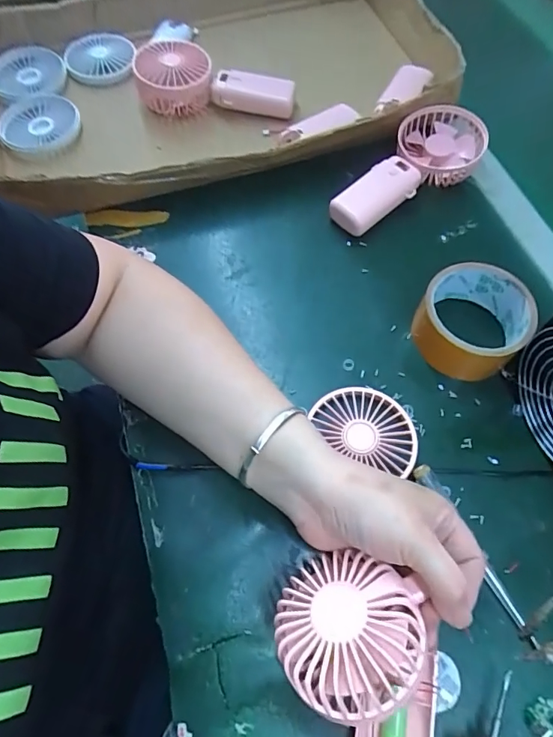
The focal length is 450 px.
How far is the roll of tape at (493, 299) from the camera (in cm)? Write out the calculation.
Opposite edges: (412, 321), (538, 321)
Actual size ≈ 10.7 cm
Size in the image = 538 - 412 = 126 px
Distance = focal length × actual size / size in the image = 450 × 10.7 / 126 = 38.2 cm
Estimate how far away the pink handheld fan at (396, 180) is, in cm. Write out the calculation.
Opposite edges: (469, 111), (355, 237)
Actual size ≈ 17.6 cm
Size in the image = √((469 - 355)² + (237 - 111)²) = 170 px
Distance = focal length × actual size / size in the image = 450 × 17.6 / 170 = 46.6 cm
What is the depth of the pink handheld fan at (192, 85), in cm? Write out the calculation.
Opposite edges: (135, 78), (294, 82)
Actual size ≈ 18.1 cm
Size in the image = √((294 - 135)² + (82 - 78)²) = 159 px
Distance = focal length × actual size / size in the image = 450 × 18.1 / 159 = 51.2 cm
